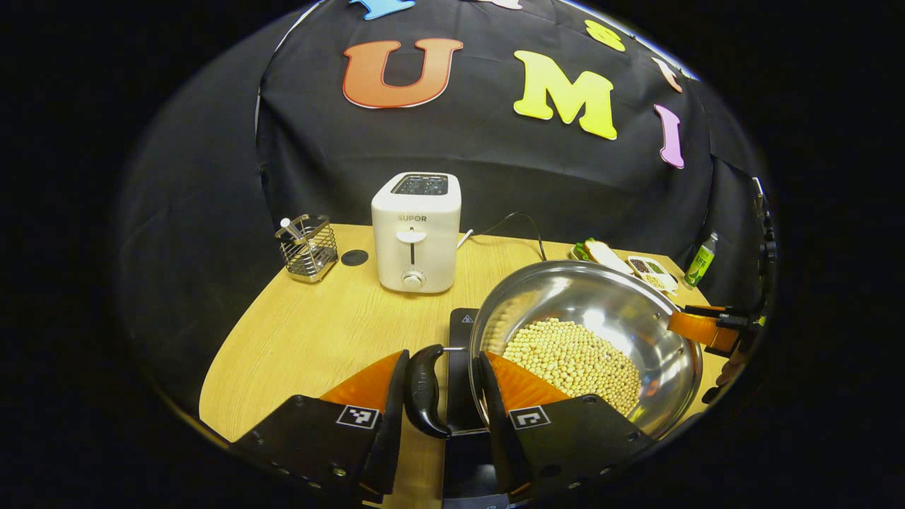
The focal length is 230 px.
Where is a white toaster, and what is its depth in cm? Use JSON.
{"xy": [416, 203], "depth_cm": 25.5}
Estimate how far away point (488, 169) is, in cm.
51.4
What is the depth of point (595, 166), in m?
0.491
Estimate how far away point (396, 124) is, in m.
0.437
